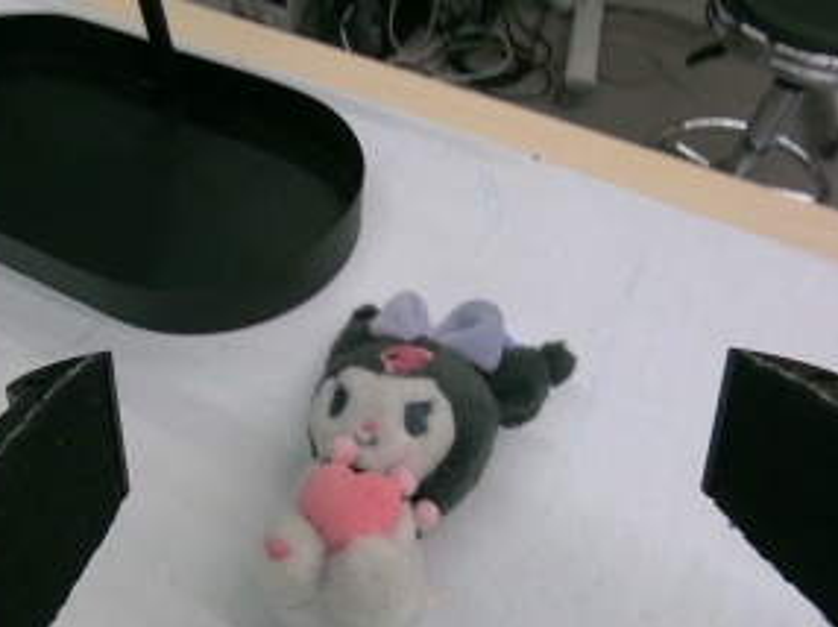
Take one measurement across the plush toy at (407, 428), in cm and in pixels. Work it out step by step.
True span ≈ 12.5 cm
Opposite edges: (284, 624), (487, 302)
Span in pixels = √((487 - 284)² + (624 - 302)²) = 381 px
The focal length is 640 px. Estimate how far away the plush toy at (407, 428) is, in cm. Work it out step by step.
Depth = focal length × true span / span in pixels = 640 × 12.5 / 381 = 21.0 cm
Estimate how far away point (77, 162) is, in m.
0.346
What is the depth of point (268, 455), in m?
0.246
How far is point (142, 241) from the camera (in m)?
0.311
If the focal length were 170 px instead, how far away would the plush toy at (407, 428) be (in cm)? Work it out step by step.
Depth = focal length × true span / span in pixels = 170 × 12.5 / 381 = 5.6 cm
